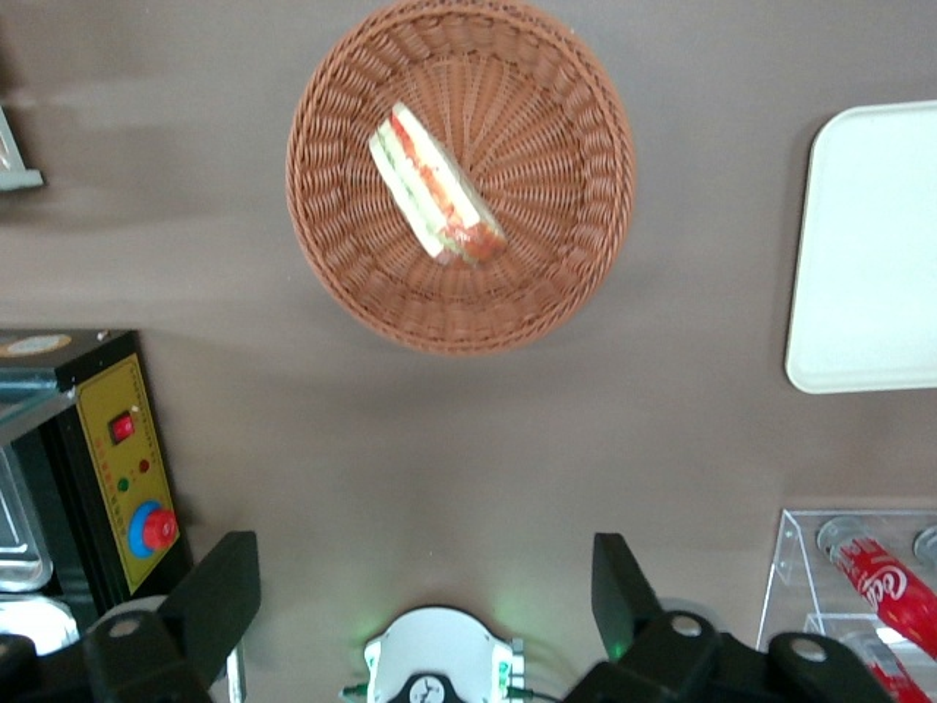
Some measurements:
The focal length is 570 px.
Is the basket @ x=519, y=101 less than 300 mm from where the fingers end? no
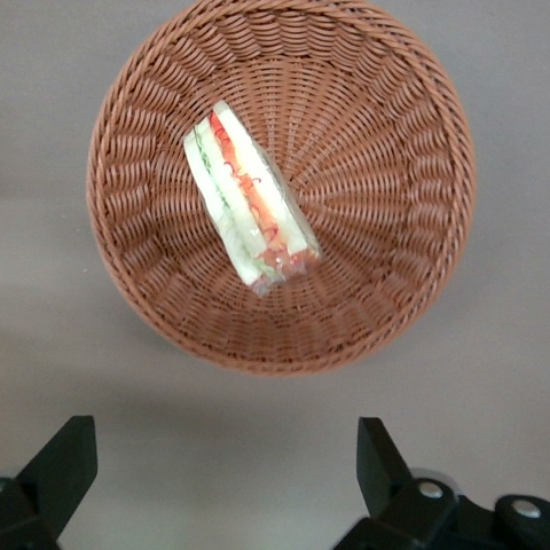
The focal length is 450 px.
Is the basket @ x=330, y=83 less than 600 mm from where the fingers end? yes
